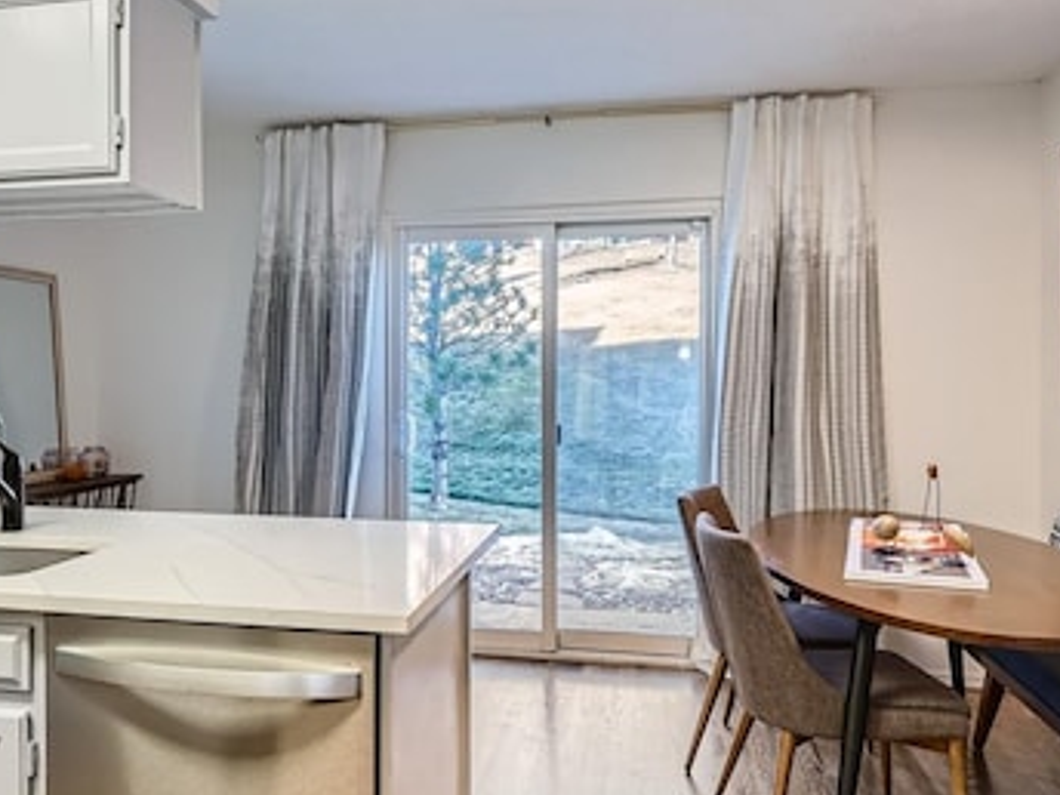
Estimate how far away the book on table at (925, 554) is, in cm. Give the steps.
Edge pixels: (845, 556), (984, 568)
Real span: about 38.2 cm
Span in pixels = sqrt((984 - 845)^2 + (568 - 556)^2) = 140 px
Focal length: about 910 px
Depth = focal length * real span / span in pixels = 910 * 38.2 / 140 = 248.3 cm
